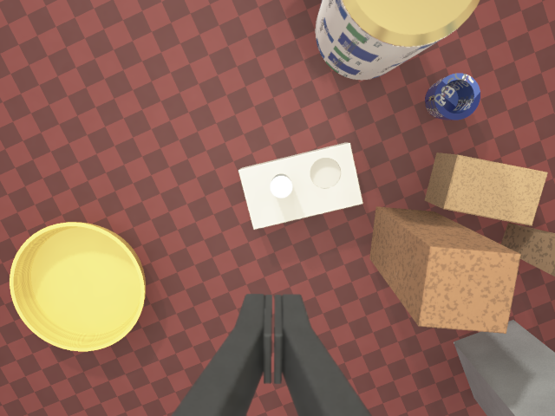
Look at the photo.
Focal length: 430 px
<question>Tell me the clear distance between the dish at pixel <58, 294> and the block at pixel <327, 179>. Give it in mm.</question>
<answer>88mm</answer>
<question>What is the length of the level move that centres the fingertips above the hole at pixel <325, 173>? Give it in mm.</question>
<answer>47mm</answer>
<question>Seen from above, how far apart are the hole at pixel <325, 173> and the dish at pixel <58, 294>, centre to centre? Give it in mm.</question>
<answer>199mm</answer>
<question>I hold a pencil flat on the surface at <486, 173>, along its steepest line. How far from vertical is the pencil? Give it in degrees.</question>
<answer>90 degrees</answer>
